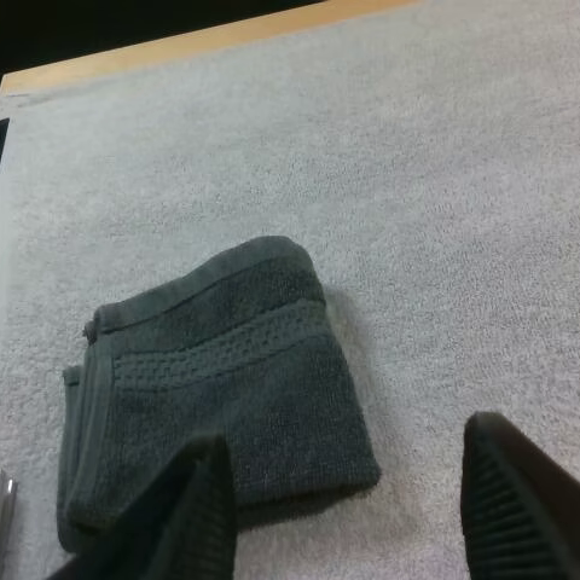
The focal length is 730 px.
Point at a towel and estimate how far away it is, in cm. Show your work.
Position in the image: (228, 349)
Edges: (63, 442), (342, 356)
Size in pixels = √((342 − 63)² + (442 − 356)²) = 292 px
Physical size ≈ 14.1 cm
Distance from the camera = focal length × physical size / size in pixels = 730 × 14.1 / 292 = 35.2 cm
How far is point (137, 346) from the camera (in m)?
0.371
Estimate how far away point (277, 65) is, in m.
0.629
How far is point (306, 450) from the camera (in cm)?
31.9
